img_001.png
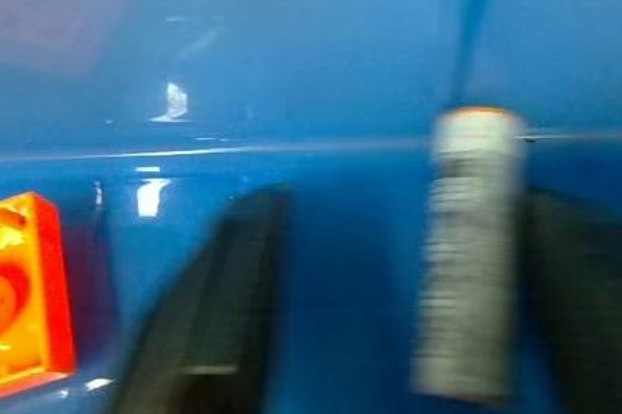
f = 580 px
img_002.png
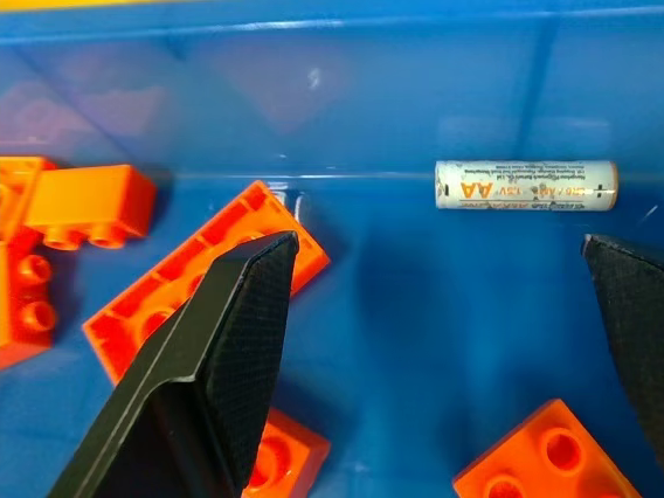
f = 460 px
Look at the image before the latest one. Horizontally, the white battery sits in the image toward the right.
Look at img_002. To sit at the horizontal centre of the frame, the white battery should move left.
